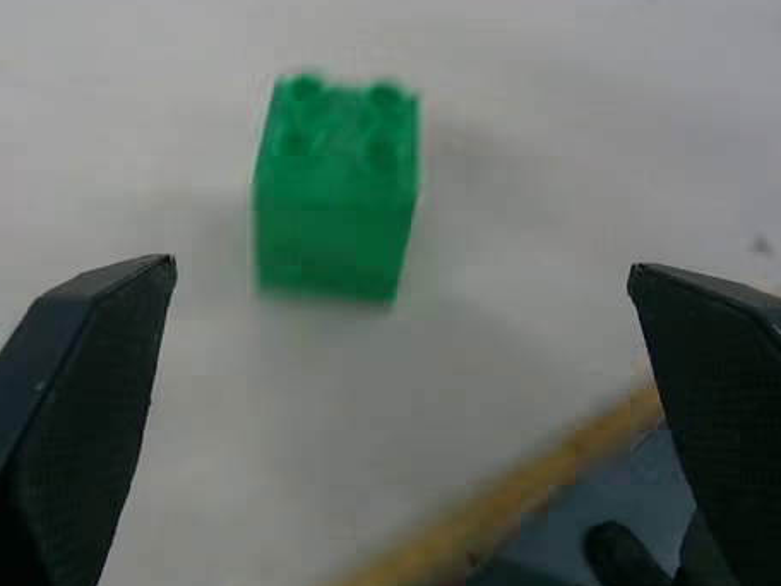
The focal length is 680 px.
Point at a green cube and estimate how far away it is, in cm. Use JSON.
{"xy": [334, 177], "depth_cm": 12.6}
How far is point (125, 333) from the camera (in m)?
0.081
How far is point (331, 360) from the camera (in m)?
0.133
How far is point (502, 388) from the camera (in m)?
0.132
